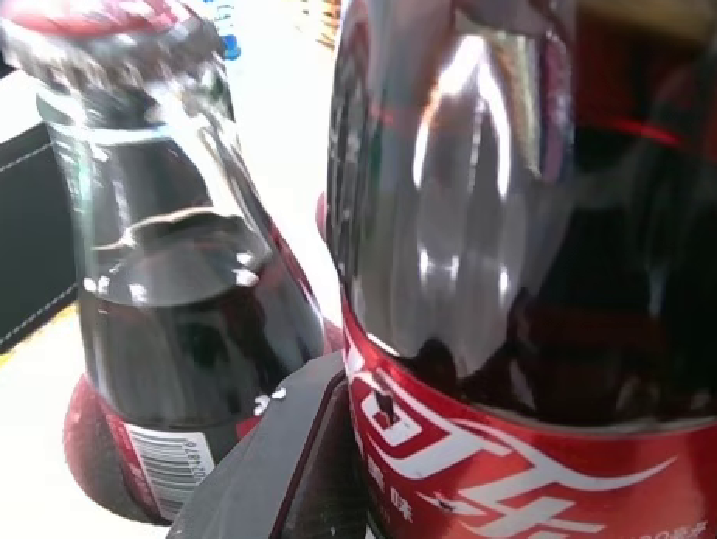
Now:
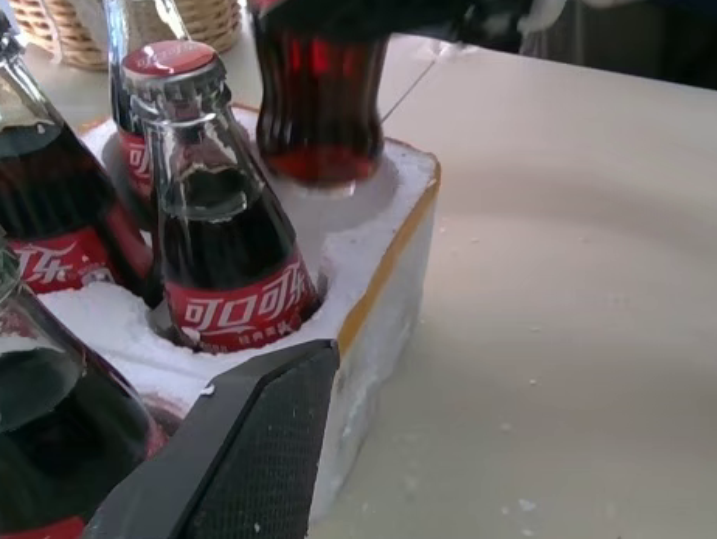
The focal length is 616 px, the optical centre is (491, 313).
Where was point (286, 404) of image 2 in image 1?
on the gripper
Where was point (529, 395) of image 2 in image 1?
out of view
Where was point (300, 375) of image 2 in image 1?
on the gripper
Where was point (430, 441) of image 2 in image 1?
out of view
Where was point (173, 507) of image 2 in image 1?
on the gripper
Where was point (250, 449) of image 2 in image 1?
on the gripper
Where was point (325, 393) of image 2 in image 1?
on the gripper
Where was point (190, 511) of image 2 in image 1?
on the gripper
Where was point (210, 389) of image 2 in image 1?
on the gripper
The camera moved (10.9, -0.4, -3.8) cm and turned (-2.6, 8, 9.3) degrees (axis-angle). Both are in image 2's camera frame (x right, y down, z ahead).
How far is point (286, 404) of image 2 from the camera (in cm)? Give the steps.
Match in image 1: it moves with the camera, so can't triangulate
Estimated depth ≈ 8.0 cm
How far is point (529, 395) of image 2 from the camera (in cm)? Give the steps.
Match in image 1: out of view, so can't triangulate
Estimated depth ≈ 32.3 cm
